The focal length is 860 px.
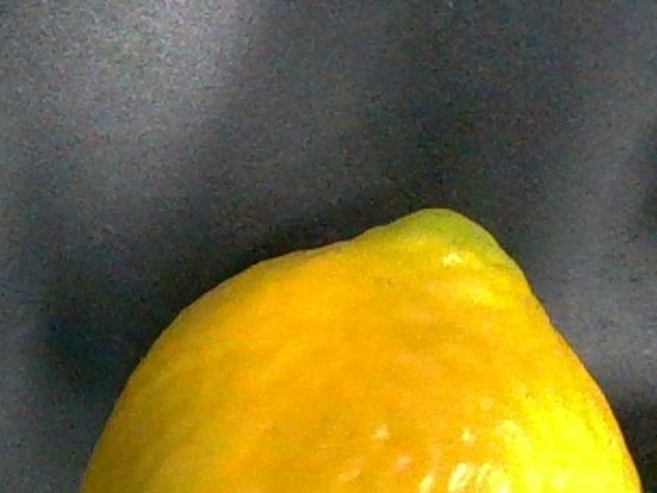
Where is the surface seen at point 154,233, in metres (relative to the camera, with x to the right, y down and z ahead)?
(-0.025, -0.002, 0.120)

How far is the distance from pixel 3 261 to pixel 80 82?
0.028 m

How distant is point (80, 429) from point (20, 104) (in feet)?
0.162

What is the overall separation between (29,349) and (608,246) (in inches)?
3.30

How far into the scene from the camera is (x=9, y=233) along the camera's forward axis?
12.0cm

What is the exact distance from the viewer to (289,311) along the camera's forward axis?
9.4cm

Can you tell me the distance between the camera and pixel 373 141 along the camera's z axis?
11.8cm

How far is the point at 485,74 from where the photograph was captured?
0.117 meters

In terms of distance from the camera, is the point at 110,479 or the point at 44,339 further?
the point at 44,339

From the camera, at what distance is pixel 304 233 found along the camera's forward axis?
0.121m

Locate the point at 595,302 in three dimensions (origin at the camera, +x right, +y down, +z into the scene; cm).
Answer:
(3.7, 0.8, 12.7)

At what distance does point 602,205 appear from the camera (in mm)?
123

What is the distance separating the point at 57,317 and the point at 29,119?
0.029 m

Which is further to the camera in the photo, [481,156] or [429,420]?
[481,156]

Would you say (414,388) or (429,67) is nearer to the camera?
(414,388)

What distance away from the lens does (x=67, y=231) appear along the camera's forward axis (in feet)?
0.393

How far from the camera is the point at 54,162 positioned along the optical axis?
4.62 inches

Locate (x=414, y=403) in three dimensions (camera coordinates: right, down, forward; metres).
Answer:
(0.008, 0.015, 0.083)

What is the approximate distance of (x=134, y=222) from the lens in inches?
4.71

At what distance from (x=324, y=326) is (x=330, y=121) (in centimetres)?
3.7

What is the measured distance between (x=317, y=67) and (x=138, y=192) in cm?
2.9
